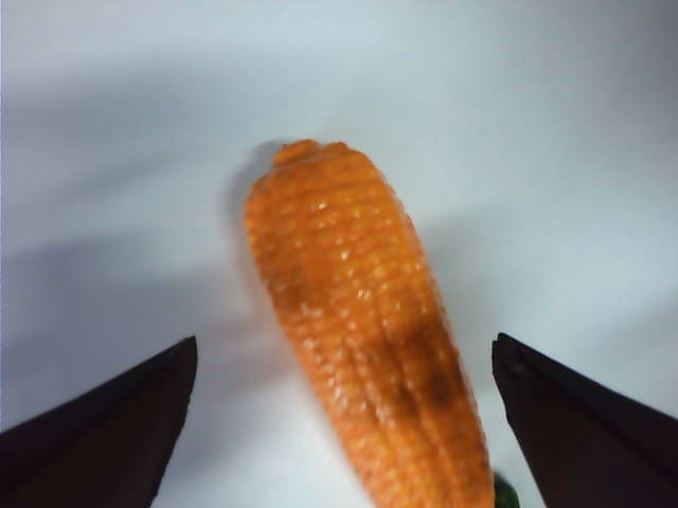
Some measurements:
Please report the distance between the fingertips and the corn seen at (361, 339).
0.7cm.
